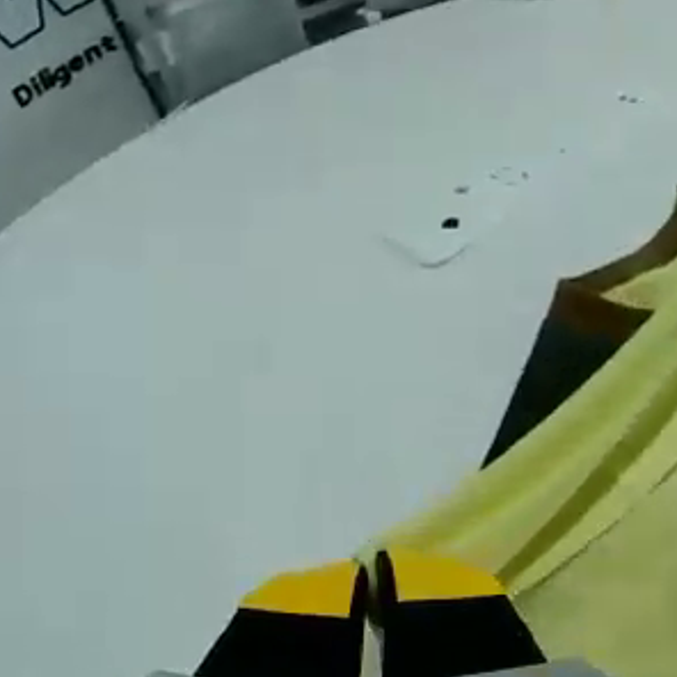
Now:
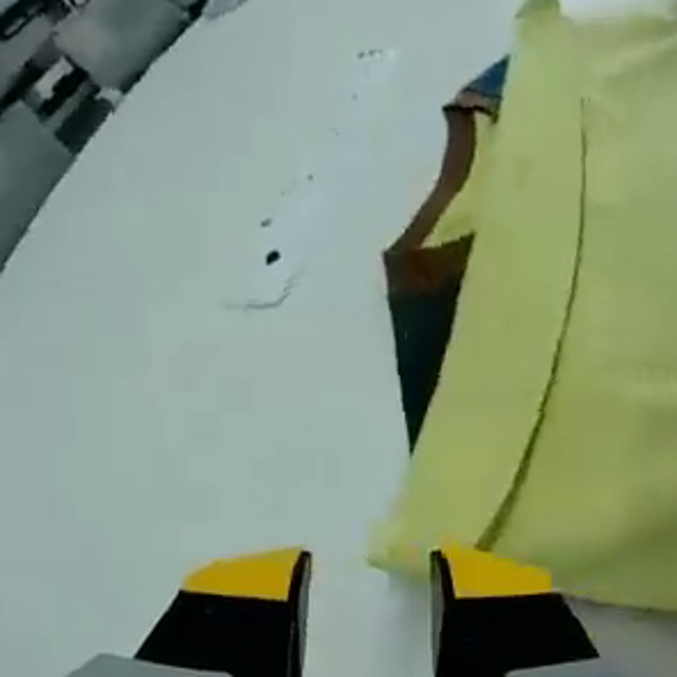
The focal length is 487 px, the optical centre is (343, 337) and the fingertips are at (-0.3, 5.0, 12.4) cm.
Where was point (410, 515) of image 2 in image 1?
[446, 522]
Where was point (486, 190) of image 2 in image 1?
out of view
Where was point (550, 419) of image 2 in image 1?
[618, 527]
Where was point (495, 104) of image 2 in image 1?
out of view
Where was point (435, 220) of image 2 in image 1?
[626, 279]
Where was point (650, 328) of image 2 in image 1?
out of view
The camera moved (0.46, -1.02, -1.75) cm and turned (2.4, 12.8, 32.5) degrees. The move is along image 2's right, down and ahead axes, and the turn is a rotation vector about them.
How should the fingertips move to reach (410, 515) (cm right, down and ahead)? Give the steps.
Match in image 1: (446, 522)
Lens distortion: too large to triangulate
Depth by eye ~ 16.3 cm
Right of the camera ~ 2.4 cm
Down from the camera ~ 6.3 cm
From the fingertips = (right, down, depth) - fingertips = (2.4, 6.3, 16.3) - (-0.3, 5.0, 12.4) = (2.7, 1.3, 3.9) cm
Would closing now pinch that exact spot? no
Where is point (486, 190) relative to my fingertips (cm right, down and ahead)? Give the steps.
Match in image 1: out of view, so can't triangulate
Depth by eye ~ 22.4 cm
Right of the camera ~ 7.0 cm
Down from the camera ~ -7.2 cm
From the fingertips = (right, down, depth) - fingertips = (7.0, -7.2, 22.4) - (-0.3, 5.0, 12.4) = (7.3, -12.2, 10.0) cm
Would closing now pinch that exact spot? no
